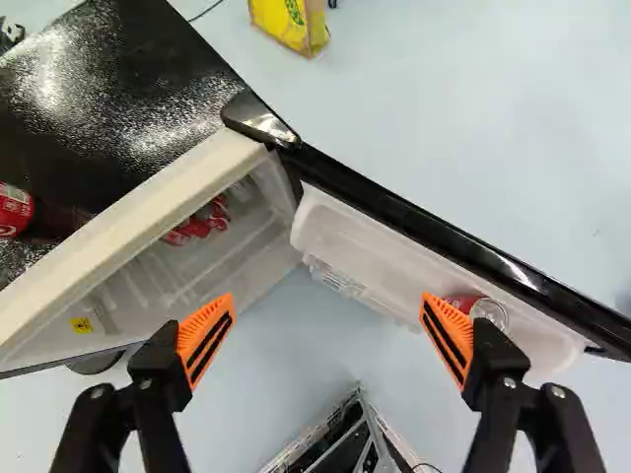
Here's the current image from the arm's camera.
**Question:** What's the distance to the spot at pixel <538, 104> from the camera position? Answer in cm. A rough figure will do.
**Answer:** Roughly 124 centimetres.

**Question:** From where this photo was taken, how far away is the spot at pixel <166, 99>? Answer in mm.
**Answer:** Maybe 286 millimetres.

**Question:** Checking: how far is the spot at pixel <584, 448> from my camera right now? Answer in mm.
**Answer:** Around 77 millimetres.

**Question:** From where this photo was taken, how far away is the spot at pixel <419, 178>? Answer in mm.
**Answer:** The depth is 1156 millimetres.

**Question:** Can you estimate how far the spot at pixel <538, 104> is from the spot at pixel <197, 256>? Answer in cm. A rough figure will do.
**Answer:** Approximately 181 centimetres.

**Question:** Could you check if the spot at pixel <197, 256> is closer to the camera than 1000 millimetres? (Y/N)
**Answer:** Y

